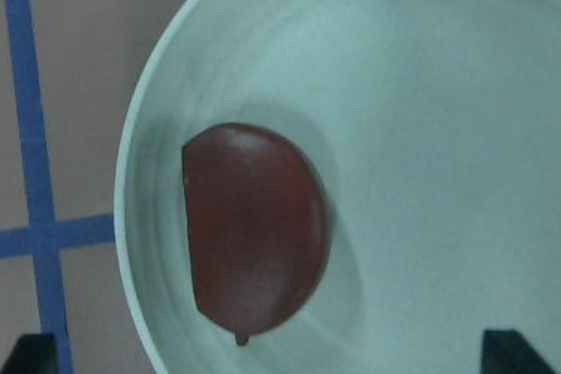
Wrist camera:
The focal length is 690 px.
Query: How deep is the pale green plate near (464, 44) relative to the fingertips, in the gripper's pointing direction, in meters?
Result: 0.076 meters
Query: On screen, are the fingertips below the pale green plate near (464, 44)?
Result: Yes
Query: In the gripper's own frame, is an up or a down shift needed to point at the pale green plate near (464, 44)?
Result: Up
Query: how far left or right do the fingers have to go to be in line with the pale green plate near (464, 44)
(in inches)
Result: Right 2.8 inches
